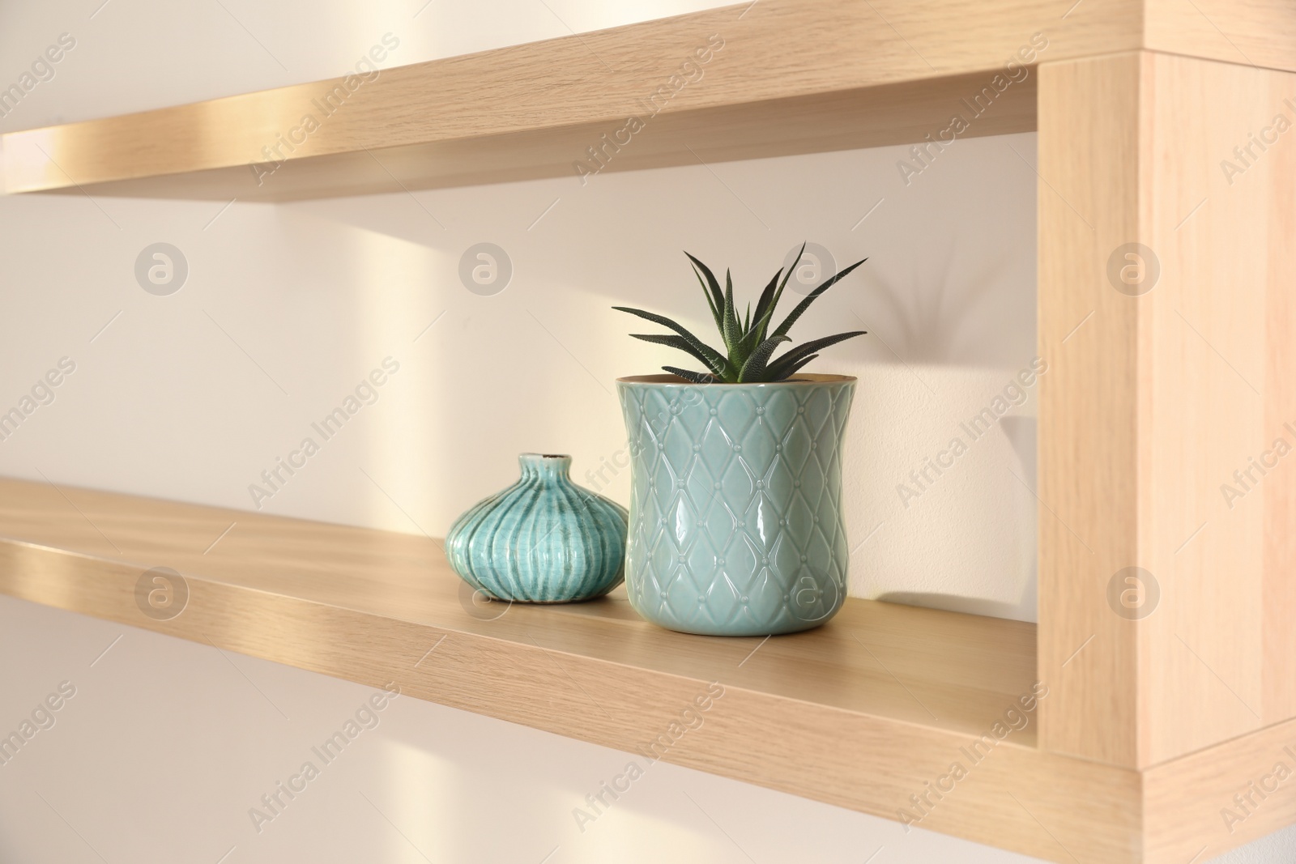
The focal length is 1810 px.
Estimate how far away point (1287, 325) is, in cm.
79.2
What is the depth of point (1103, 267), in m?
0.72
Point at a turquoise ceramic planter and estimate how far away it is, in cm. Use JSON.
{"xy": [736, 503], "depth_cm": 90.9}
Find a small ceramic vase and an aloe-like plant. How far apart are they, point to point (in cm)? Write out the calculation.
Small ceramic vase: at (541, 538), depth ≈ 98.9 cm
Aloe-like plant: at (744, 332), depth ≈ 94.3 cm
Difference in the image plane ≈ 15.5 cm
Depth difference = 98.9 - 94.3 = 4.6 cm
Total distance = √(difference in the image plane² + depth difference²) = √(15.5² + 4.6²) = 16.2 cm
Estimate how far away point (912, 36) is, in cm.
76.1
